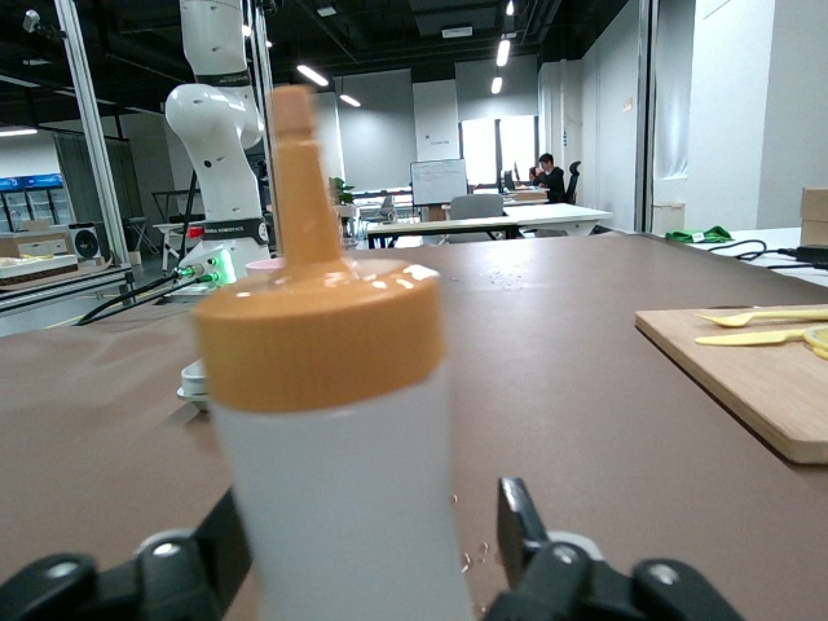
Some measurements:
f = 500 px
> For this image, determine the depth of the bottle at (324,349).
around 8.1 centimeters
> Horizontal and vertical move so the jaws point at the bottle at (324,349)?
left 0.5 centimeters, up 6.3 centimeters
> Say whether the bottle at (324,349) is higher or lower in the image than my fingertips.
higher
